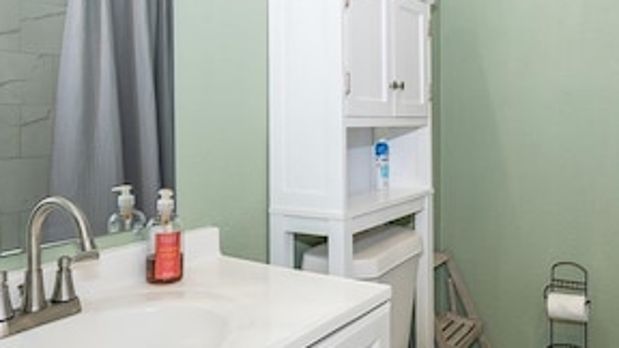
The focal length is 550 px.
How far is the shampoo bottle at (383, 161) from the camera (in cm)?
191.7
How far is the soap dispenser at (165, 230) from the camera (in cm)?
112.0
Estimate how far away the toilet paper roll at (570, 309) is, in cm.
185.4
